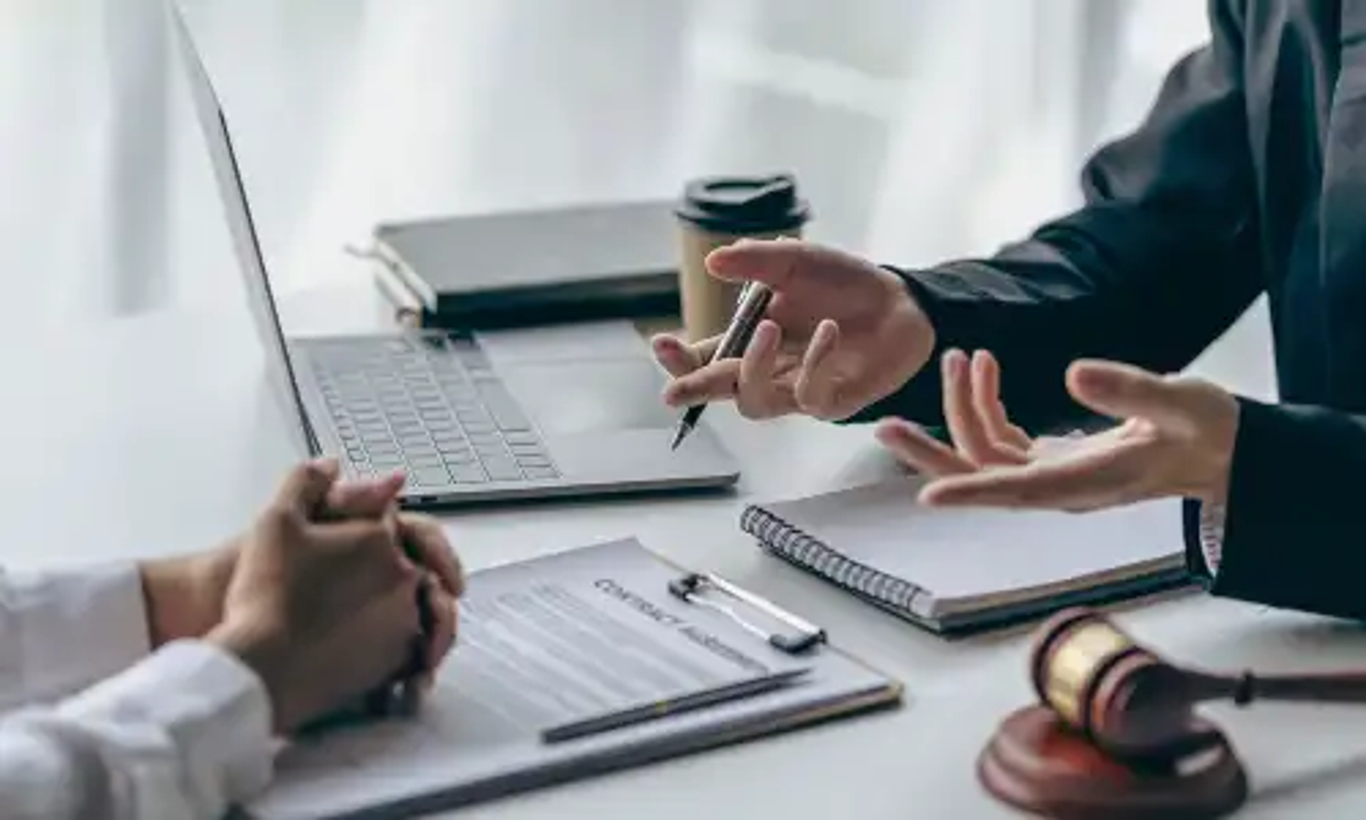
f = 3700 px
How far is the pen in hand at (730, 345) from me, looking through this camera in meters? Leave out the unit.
1.87
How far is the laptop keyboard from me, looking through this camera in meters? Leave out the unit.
2.01
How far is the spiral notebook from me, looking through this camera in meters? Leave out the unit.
1.73
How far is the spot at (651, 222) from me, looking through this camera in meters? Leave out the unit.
2.38
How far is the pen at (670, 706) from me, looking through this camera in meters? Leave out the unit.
1.59
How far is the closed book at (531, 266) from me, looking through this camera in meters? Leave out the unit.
2.27
